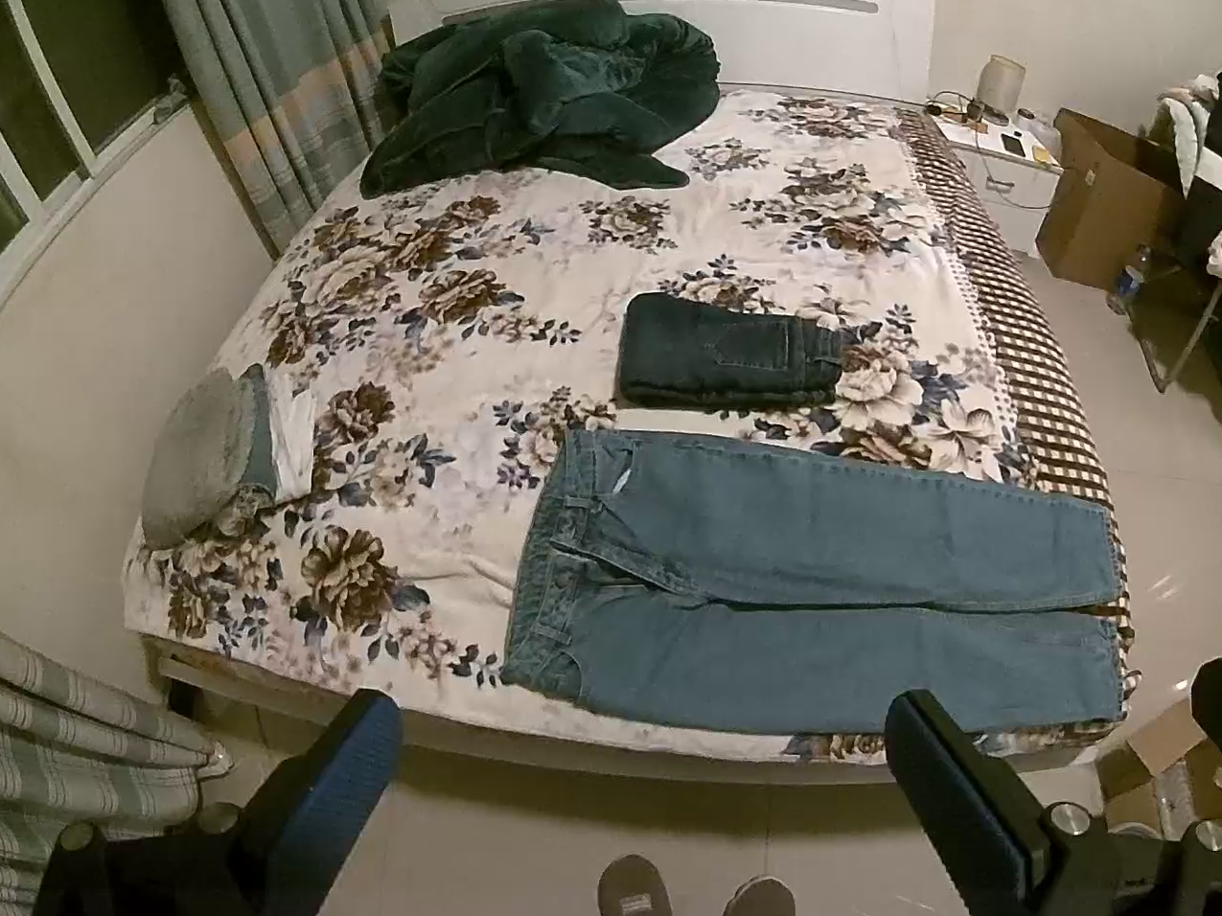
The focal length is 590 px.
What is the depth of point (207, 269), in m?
1.265
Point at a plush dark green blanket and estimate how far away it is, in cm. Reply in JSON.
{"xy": [585, 88], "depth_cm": 121.3}
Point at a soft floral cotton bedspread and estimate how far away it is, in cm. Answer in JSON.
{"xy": [441, 327], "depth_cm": 104.3}
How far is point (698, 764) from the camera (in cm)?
74.2
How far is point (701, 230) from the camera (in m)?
1.137
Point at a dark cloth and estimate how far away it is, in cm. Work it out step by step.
Location: (685, 353)
Endpoints: (620, 346), (842, 368)
Span in the image = √((842 - 620)² + (368 - 346)²) = 223 px
True span ≈ 36.4 cm
Distance = focal length × true span / span in the image = 590 × 36.4 / 223 = 96.3 cm
